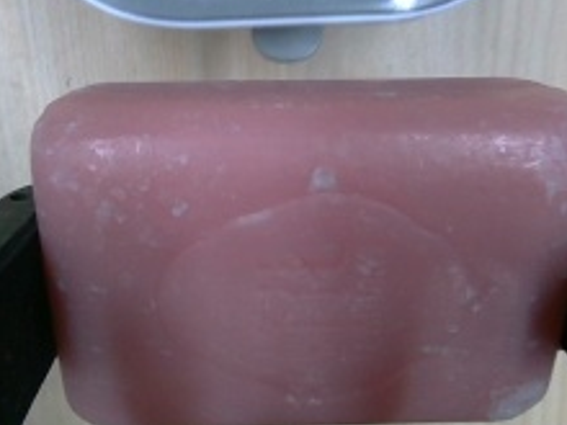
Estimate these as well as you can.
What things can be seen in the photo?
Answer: A reddish-pink bar of soap between dark gripper fingers, and part of a grey object with a pale rim, over a light wooden surface.
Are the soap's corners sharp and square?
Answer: No, they are rounded.
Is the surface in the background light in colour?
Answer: Yes, it's light.
What's the distance from my viewpoint to the soap at pixel (315,253)? No need to be exact.
Answer: 8cm
